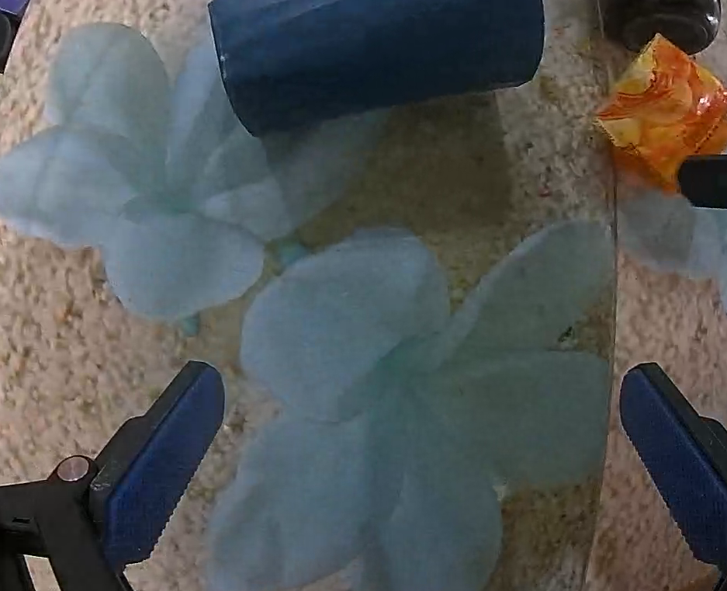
Input: Depth reading at the spot at [115, 272]?
Output: 18.7 cm
Input: Looking at this photo, what's the depth of the spot at [519, 561]?
Output: 20.8 cm
Input: Does the spot at [272, 467] fall at a range of less than 40 cm from the camera? (Y/N)
Output: Y
Input: Work out how far the spot at [303, 447] is from the camera's viewpoint.
Output: 19.7 cm
Input: i need the depth for the spot at [632, 140]
Output: 17.6 cm
Input: Report the depth value at the spot at [367, 537].
Output: 20.0 cm
Input: I'd like the distance from the camera to the spot at [430, 196].
Output: 20.1 cm
Input: How long would a straight line from the spot at [632, 140] to the spot at [115, 272] be?
Output: 23.2 cm
